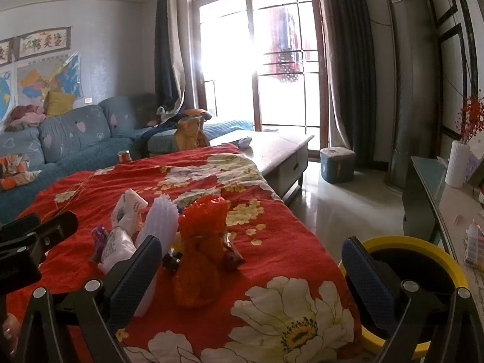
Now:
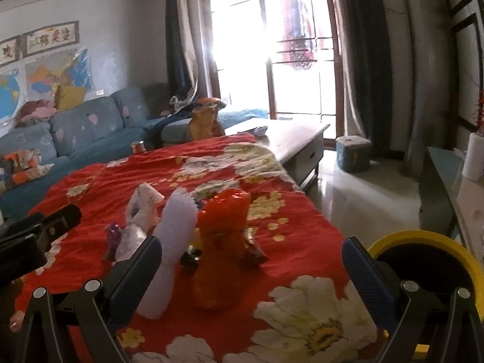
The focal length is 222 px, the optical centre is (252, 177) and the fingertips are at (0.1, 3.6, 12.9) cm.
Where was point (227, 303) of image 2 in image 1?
[206, 302]
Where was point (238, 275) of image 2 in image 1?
[216, 276]
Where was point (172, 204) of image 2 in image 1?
[155, 209]
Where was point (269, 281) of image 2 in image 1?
[246, 282]
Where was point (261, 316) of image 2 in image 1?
[238, 314]
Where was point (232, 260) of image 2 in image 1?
[211, 262]
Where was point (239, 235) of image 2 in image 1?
[218, 239]
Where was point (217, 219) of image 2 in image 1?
[197, 223]
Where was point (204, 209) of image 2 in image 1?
[184, 214]
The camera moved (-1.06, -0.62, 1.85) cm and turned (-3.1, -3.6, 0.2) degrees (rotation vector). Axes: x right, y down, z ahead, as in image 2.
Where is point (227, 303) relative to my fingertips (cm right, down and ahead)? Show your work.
Same point in image 1: (206, 302)
Lens distortion: too large to triangulate
Estimated depth ≈ 20.5 cm
Right of the camera ≈ -2.6 cm
Down from the camera ≈ 13.3 cm
From the fingertips = (right, down, depth) - fingertips = (-2.6, 13.3, 20.5) - (0.1, 3.6, 12.9) = (-2.7, 9.7, 7.6) cm
Is that point where the fingertips would close? no
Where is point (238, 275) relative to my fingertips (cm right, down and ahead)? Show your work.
Same point in image 1: (216, 276)
Lens distortion: too large to triangulate
Estimated depth ≈ 23.0 cm
Right of the camera ≈ -1.6 cm
Down from the camera ≈ 11.0 cm
From the fingertips = (right, down, depth) - fingertips = (-1.6, 11.0, 23.0) - (0.1, 3.6, 12.9) = (-1.7, 7.4, 10.1) cm
Is that point where the fingertips would close? no
